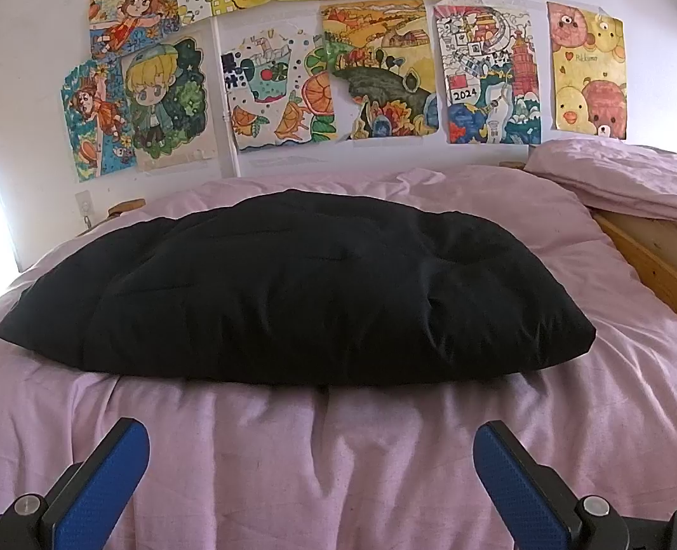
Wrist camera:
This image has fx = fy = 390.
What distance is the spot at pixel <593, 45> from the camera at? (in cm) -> 75.1
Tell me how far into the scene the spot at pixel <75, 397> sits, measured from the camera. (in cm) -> 26.6
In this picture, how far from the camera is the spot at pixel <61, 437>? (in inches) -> 9.4
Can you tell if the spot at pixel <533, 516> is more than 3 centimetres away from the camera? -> Yes
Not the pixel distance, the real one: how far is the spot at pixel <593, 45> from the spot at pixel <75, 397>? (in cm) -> 125.8
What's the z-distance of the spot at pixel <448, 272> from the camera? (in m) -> 0.289
